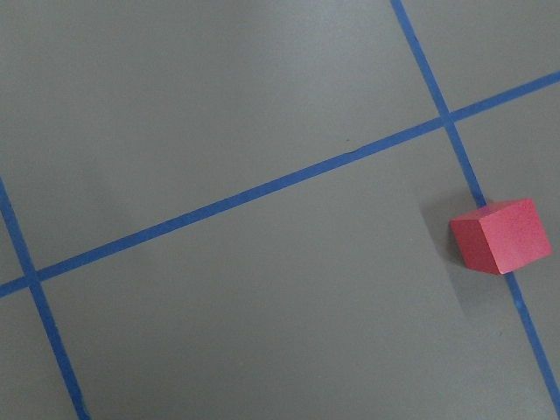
What depth does the camera see the point at 402,45 at in cm? Leave out the unit. 38.5
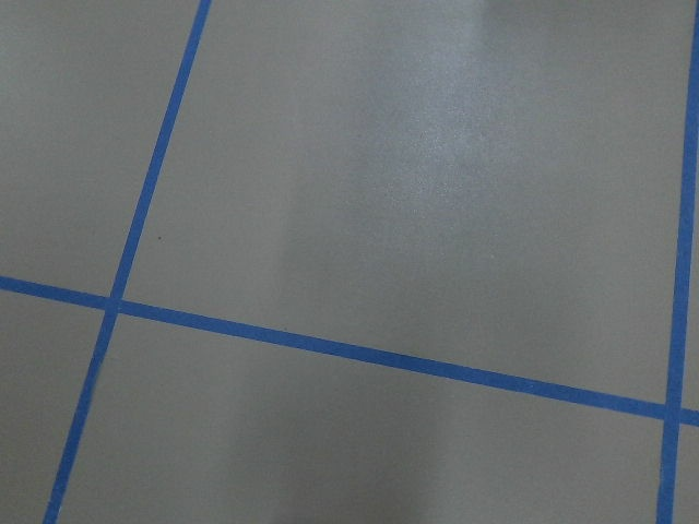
What depth does the camera see the point at 583,47 at in cm? Leave out the unit. 40.2
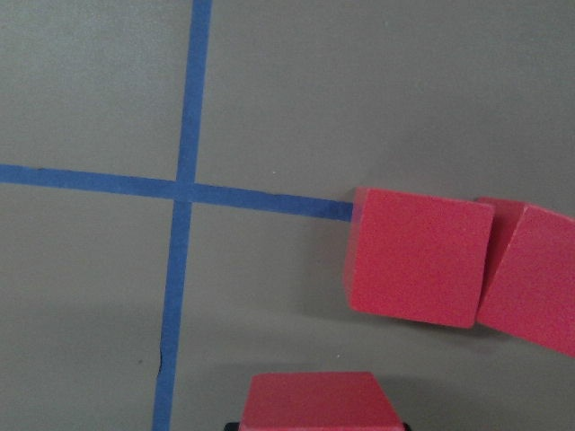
What depth does the camera see the point at 21,208 at in cm? Leave out the unit. 22.9
